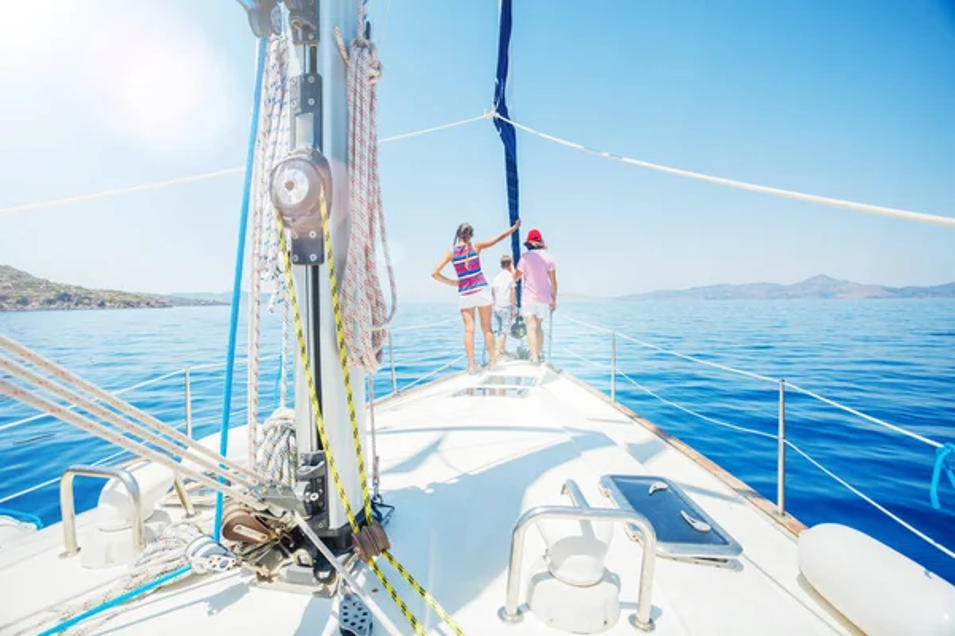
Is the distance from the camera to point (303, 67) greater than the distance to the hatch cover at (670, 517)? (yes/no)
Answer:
No.
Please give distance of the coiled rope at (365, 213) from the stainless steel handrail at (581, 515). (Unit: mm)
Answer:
Roughly 1119 millimetres.
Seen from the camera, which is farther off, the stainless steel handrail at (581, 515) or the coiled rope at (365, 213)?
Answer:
The coiled rope.
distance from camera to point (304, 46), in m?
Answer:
Roughly 1.543 metres.
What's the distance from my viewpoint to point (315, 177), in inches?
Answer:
Roughly 56.7 inches.
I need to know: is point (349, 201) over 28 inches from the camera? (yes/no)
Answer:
Yes.
